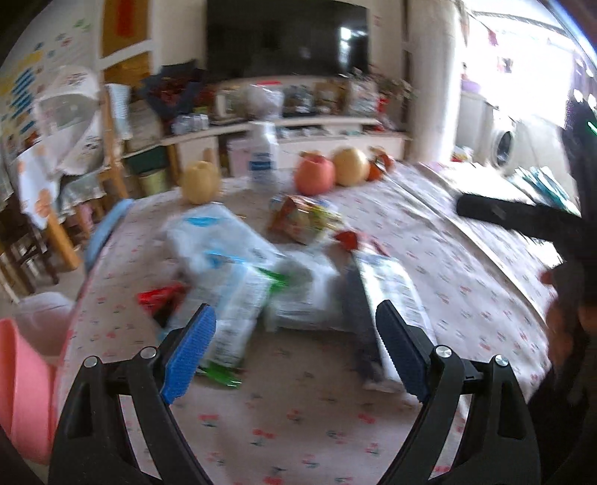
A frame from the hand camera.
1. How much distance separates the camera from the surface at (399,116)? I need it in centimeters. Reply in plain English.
Looking through the camera, the surface at (399,116) is about 163.7 centimeters away.
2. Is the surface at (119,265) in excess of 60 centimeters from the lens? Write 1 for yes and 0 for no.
0
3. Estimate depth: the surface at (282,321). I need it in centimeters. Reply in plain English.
The surface at (282,321) lies at roughly 17.8 centimeters from the camera.
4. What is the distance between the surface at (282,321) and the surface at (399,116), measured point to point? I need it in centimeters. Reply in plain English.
The 3D distance between the surface at (282,321) and the surface at (399,116) comes to 209.1 centimeters.
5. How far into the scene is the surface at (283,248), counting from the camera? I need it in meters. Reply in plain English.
The surface at (283,248) sits 0.282 meters from the camera.
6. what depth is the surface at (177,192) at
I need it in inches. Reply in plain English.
The surface at (177,192) is at a depth of 17.9 inches.
